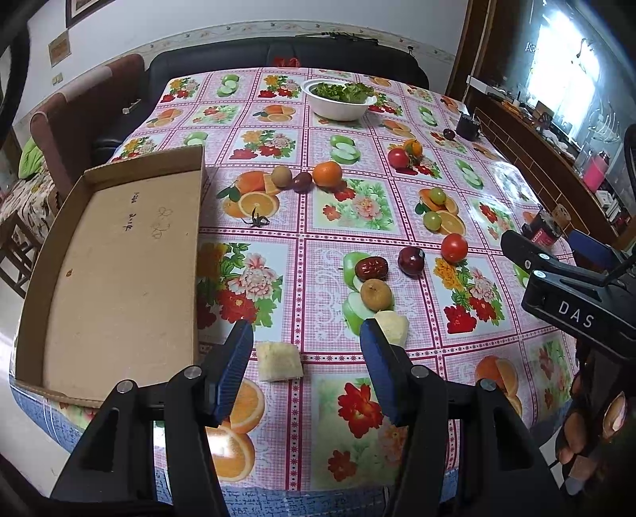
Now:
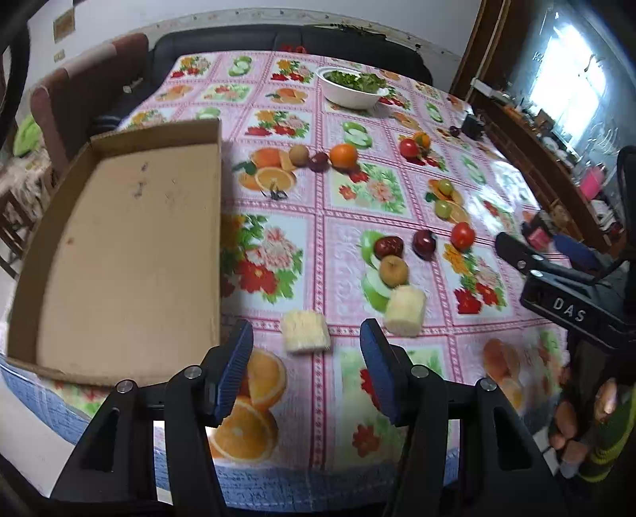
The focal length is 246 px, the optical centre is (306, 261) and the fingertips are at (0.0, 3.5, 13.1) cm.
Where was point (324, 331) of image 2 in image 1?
[296, 361]
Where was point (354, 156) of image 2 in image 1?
[338, 173]
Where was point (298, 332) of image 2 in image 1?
[270, 363]
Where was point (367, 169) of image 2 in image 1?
[354, 185]
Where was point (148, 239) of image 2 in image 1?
[136, 271]
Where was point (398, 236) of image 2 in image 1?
[383, 256]
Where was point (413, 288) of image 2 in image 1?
[396, 311]
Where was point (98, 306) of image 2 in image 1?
[94, 334]
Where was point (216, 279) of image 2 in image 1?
[193, 312]
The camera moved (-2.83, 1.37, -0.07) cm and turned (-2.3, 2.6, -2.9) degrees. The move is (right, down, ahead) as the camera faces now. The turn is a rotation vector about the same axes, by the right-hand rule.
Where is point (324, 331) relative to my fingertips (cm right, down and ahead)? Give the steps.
In image 1: (296, 361)
Lens distortion: small
With the camera's turn undone = (296, 361) rotated by (2.3, -2.6, 2.9) degrees = (280, 349)
Shift in x = 280 - 324 = -44 px
Pixels from centre = 280 - 306 = -26 px
Depth = (focal length × move right - pixels from centre × move ahead) / shift = (246 × (-2.83) - (-26) × (-0.07)) / (-44) = (-696.18 - 1.82) / (-44) = -698 / (-44) = 15.9 cm
Right of the camera ≈ 1.3 cm
Down from the camera ≈ 4.7 cm
Offset = (right, down, depth) - fingertips = (1.3, 4.7, 15.9) - (0.0, 3.5, 13.1) = (1.3, 1.2, 2.8) cm
Would closing now pinch that exact spot? no
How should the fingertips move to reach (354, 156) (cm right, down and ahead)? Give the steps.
In image 1: (338, 173)
Lens distortion: too large to triangulate
Depth ≈ 27.2 cm
Right of the camera ≈ 5.8 cm
Down from the camera ≈ -12.6 cm
Offset = (right, down, depth) - fingertips = (5.8, -12.6, 27.2) - (0.0, 3.5, 13.1) = (5.8, -16.1, 14.1) cm
Would closing now pinch that exact spot? no
